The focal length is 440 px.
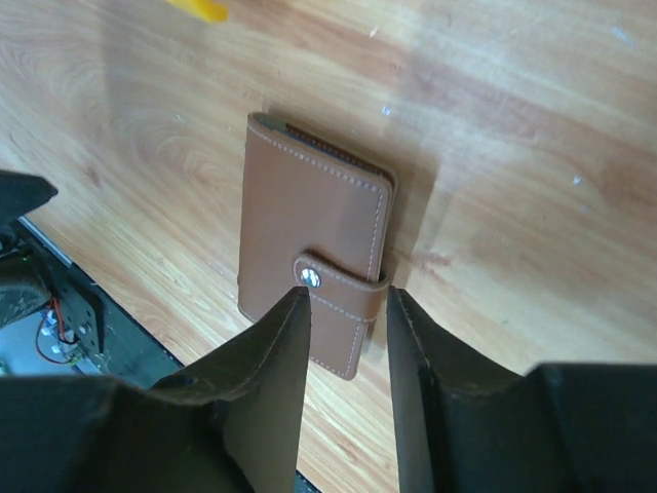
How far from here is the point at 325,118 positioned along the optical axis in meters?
0.178

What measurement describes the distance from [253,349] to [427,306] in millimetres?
108

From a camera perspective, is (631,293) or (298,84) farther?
(298,84)

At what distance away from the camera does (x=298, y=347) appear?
110 millimetres

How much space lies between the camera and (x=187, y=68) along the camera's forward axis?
21.8 centimetres

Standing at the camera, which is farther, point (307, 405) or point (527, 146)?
point (307, 405)

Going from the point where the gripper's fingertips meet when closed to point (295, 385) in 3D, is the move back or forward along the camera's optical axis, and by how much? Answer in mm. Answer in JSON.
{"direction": "back", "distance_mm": 47}

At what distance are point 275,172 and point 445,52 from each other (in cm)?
7.9

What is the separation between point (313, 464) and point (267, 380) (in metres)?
0.243

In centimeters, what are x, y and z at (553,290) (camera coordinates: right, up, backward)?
(7.7, -1.5, -14.6)

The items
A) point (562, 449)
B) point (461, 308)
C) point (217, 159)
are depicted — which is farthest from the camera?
point (217, 159)

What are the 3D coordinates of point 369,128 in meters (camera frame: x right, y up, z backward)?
(0.016, 0.045, -0.168)

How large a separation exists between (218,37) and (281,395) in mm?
172

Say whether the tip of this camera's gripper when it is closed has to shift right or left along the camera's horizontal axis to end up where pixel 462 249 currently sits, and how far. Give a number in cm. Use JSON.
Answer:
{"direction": "right", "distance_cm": 4.9}

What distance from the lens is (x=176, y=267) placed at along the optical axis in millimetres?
299

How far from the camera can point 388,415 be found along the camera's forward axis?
224 millimetres

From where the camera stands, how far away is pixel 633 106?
11.4cm

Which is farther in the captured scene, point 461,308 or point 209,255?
point 209,255

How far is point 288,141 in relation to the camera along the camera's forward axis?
17.3 cm

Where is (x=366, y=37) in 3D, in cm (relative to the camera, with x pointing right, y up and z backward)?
(1.4, 7.4, -15.4)

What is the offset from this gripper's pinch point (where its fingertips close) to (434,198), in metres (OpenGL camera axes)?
(0.039, 0.035, -0.012)

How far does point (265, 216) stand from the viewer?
0.644ft

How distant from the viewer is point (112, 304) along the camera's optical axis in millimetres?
387

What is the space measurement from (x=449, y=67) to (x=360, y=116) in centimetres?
3.9

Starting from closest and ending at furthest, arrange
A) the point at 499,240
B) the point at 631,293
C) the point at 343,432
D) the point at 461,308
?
the point at 631,293 → the point at 499,240 → the point at 461,308 → the point at 343,432

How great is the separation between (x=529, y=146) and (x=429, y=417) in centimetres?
10.6

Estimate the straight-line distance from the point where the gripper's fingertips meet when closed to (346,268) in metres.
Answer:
0.030
